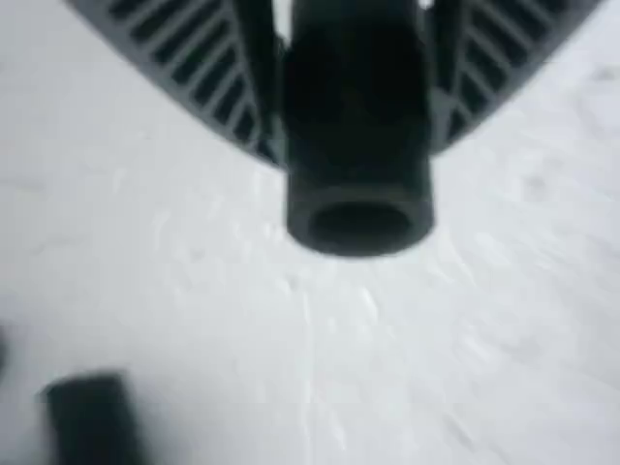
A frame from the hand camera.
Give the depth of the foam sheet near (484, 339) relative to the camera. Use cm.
21.7 cm.
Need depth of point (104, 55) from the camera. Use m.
0.222 m.
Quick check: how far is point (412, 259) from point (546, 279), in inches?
2.5 in.
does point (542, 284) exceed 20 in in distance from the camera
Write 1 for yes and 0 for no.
0
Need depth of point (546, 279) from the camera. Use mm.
210 mm.
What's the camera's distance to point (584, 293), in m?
0.208 m.
